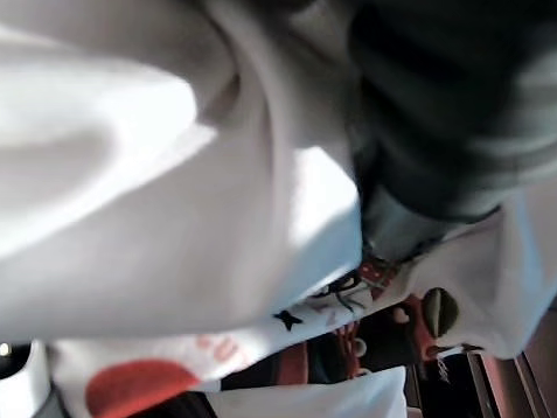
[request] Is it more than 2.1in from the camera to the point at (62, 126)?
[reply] Yes.
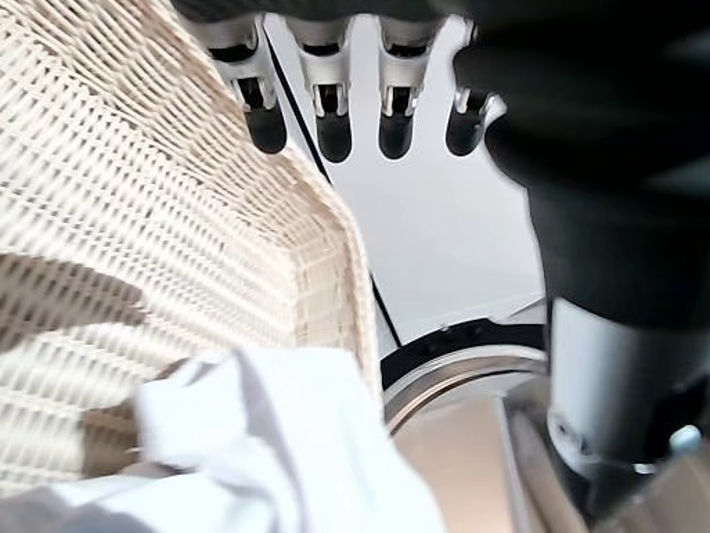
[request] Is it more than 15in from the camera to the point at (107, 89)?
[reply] No.
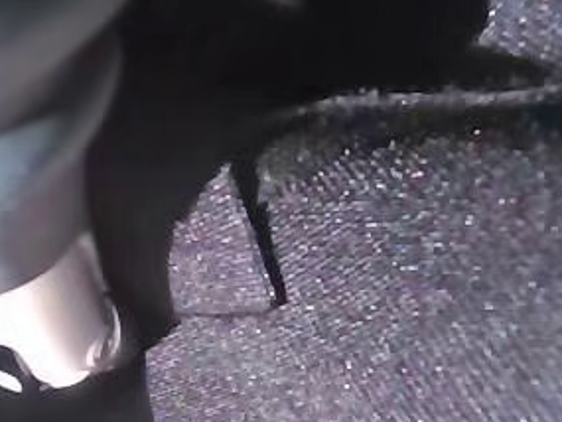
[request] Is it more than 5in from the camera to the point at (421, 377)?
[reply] No.
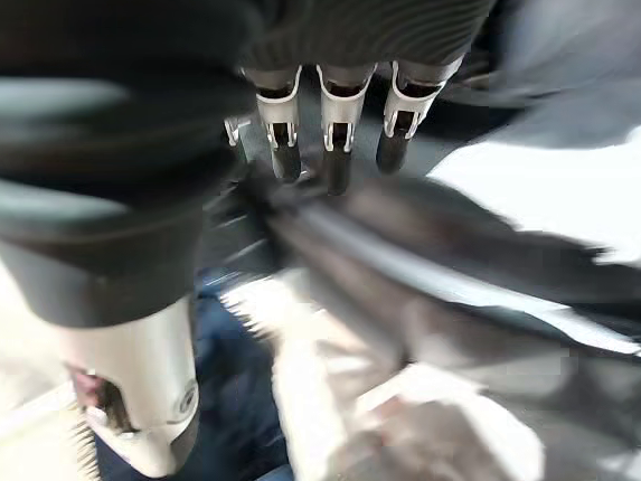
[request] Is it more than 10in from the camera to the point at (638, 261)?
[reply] No.
